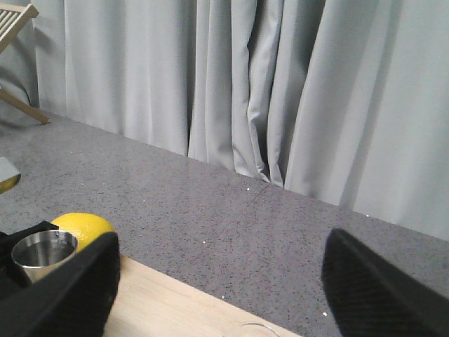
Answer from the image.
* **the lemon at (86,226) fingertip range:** 31.2cm.
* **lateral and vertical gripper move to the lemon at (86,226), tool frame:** Left by 15.3cm, down by 13.2cm.
